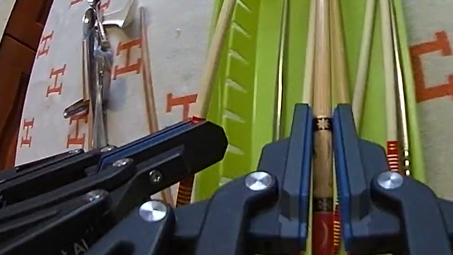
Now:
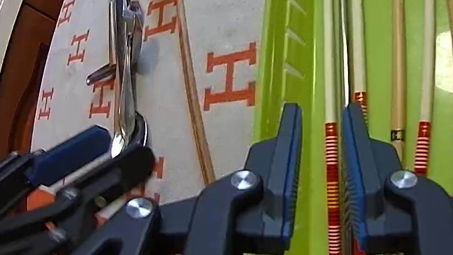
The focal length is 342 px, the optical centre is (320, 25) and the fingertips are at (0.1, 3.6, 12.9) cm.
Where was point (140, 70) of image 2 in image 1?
[110, 107]
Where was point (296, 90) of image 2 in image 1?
[236, 133]
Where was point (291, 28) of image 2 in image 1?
[231, 78]
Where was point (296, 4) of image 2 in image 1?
[237, 55]
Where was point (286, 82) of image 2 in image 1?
[227, 126]
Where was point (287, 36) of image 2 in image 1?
[227, 85]
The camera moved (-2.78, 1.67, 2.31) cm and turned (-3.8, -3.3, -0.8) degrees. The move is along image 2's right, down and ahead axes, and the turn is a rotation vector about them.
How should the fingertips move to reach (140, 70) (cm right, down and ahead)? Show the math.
In image 1: (110, 107)
Lens distortion: too large to triangulate
Estimated depth ≈ 27.5 cm
Right of the camera ≈ -16.1 cm
Down from the camera ≈ 4.1 cm
Offset = (right, down, depth) − fingertips = (-16.1, 4.1, 27.5) − (0.1, 3.6, 12.9) = (-16.2, 0.5, 14.6) cm
Between the fingers? no
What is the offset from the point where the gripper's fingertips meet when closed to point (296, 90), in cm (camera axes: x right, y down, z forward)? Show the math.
In image 1: (236, 133)
Lens distortion: too large to triangulate
Estimated depth ≈ 18.1 cm
Right of the camera = (x − centre x) × depth ÷ focal length = (296 − 320) × 18.1 ÷ 342 = -1.3 cm
Down from the camera = (y − centre y) × depth ÷ focal length = (90 − 25) × 18.1 ÷ 342 = 3.4 cm
Offset = (right, down, depth) − fingertips = (-1.3, 3.4, 18.1) − (0.1, 3.6, 12.9) = (-1.4, -0.2, 5.2) cm
Between the fingers? no
